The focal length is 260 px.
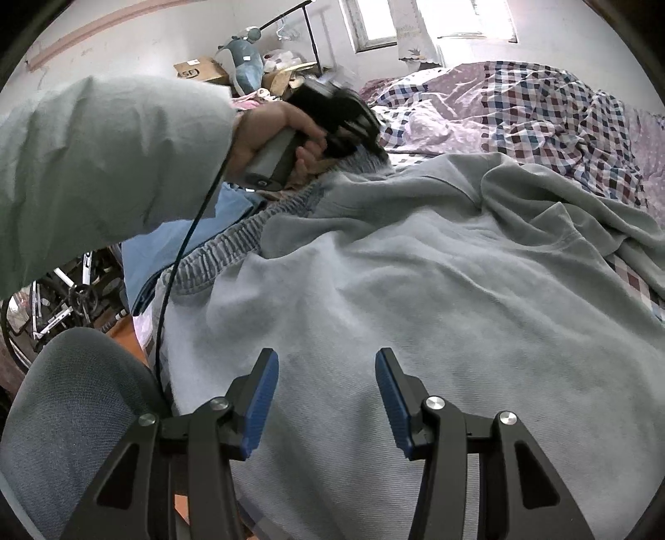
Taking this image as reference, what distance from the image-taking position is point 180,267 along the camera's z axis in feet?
0.774

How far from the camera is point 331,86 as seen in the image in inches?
8.90

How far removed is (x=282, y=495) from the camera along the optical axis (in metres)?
0.102

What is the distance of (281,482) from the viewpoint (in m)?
0.108

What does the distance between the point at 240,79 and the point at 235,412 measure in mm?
1663

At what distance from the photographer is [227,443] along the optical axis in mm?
60

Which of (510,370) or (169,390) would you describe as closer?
(510,370)

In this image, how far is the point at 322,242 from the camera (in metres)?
0.228

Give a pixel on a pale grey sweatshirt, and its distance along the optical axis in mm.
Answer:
(416,291), 170 mm

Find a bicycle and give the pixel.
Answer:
(62, 299)

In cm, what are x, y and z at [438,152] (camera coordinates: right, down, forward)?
(27.2, -33.3, 52.0)

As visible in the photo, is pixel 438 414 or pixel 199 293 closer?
pixel 438 414

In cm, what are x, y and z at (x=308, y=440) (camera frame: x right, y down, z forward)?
(-1.0, 8.1, 11.8)

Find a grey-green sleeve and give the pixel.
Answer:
(104, 175)

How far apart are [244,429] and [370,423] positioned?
0.243ft

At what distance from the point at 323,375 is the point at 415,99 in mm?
929

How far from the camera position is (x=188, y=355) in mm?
178

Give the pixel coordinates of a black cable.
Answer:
(183,249)

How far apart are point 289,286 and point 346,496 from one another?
5.80 inches

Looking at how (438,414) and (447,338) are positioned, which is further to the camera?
(447,338)

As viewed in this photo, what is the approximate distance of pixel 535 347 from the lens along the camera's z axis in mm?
121
